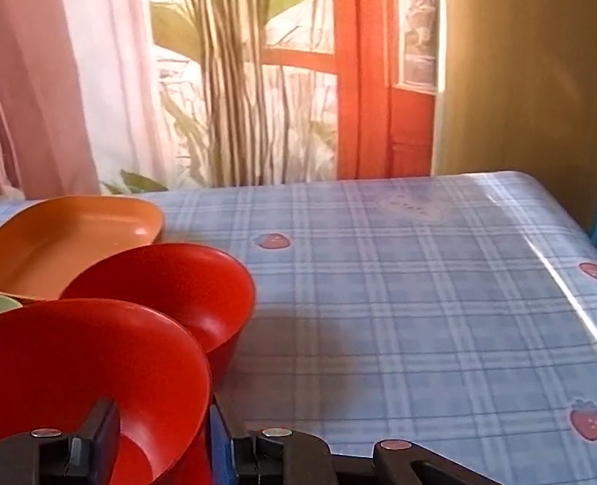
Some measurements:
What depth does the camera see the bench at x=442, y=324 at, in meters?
0.361 m
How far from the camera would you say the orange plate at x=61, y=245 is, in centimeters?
44.2 cm
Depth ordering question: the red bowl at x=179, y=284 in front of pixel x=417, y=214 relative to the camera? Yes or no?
Yes
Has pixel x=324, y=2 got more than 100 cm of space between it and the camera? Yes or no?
No
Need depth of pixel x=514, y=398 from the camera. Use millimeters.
303 mm
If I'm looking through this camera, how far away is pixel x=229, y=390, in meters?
0.312 m
